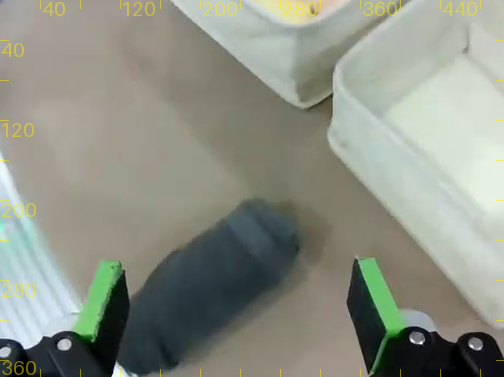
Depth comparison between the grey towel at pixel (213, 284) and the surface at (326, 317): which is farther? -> surface at (326, 317)
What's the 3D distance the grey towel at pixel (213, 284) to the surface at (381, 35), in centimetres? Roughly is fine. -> 25
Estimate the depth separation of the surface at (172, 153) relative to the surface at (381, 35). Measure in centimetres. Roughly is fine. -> 13
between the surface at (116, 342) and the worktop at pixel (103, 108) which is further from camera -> worktop at pixel (103, 108)
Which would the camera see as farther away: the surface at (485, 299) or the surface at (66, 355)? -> surface at (485, 299)
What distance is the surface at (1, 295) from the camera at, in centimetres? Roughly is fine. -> 59
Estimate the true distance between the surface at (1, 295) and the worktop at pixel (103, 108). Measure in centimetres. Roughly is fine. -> 41
